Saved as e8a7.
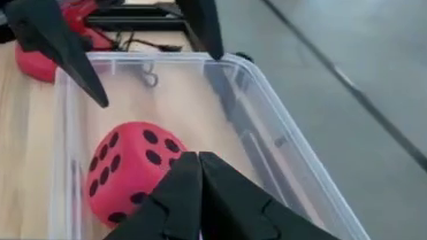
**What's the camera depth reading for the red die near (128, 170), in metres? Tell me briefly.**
Around 0.31 metres.

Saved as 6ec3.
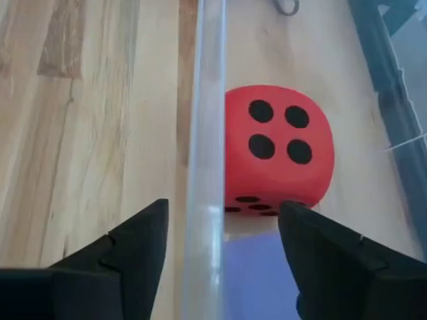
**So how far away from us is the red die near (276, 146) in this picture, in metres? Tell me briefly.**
It's 0.18 metres away.

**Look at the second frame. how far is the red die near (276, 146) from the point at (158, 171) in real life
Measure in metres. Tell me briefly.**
approx 0.11 metres

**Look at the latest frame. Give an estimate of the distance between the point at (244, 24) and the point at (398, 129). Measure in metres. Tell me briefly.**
About 0.21 metres.

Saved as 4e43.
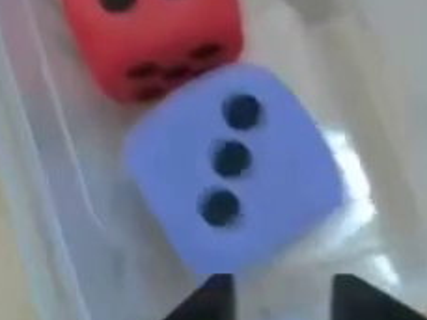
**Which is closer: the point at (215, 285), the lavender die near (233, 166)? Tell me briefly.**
The point at (215, 285).

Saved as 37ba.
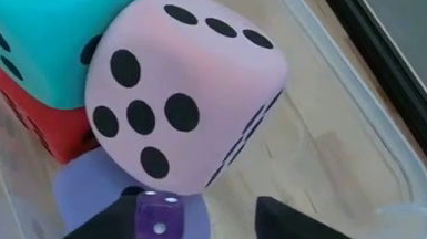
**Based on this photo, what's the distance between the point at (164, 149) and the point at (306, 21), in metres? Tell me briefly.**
roughly 0.29 metres

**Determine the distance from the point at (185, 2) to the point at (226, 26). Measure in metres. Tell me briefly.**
roughly 0.02 metres

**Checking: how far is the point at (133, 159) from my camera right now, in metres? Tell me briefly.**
It's about 0.18 metres away.

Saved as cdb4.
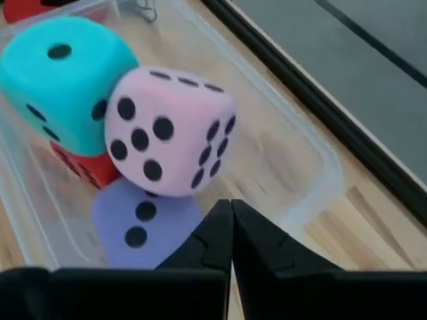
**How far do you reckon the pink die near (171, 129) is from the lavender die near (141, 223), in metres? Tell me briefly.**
Estimated: 0.09 metres.

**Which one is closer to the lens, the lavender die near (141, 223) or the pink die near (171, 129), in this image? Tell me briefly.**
Looks like the pink die.

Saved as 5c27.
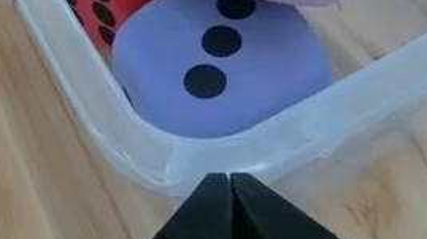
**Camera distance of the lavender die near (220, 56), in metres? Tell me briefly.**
Estimated at 0.21 metres.

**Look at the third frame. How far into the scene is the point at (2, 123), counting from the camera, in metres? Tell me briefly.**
It's 0.36 metres away.

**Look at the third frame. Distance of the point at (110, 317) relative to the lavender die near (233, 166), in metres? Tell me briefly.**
Looks like 0.13 metres.

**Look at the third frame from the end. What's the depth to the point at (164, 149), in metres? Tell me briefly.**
Approximately 0.16 metres.

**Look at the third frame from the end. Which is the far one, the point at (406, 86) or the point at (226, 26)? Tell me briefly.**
The point at (406, 86) is the more distant one.

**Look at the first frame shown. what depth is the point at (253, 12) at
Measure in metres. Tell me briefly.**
2.86 metres, roughly.

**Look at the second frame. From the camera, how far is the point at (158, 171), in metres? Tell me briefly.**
I'd say 0.25 metres.

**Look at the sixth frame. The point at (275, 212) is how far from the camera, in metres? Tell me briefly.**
Approximately 0.09 metres.

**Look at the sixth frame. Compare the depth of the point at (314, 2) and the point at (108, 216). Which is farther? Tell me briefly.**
That's the point at (108, 216).

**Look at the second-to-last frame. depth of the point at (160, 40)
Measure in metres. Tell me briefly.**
Around 0.45 metres.

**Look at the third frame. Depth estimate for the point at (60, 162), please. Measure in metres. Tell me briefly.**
It's about 0.35 metres away.

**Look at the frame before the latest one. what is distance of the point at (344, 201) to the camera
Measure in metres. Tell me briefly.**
The point at (344, 201) sits about 0.34 metres away.

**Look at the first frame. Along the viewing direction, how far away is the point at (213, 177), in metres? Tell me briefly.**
About 0.09 metres.

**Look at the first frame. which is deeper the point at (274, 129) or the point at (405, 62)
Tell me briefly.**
The point at (405, 62) is the farther one.

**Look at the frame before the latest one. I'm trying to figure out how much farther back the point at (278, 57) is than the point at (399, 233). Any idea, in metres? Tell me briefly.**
The point at (278, 57) is farther by 0.10 metres.

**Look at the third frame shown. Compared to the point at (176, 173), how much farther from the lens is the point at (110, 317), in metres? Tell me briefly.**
Estimated 0.07 metres.

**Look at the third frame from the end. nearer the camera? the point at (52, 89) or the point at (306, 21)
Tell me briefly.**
That's the point at (52, 89).

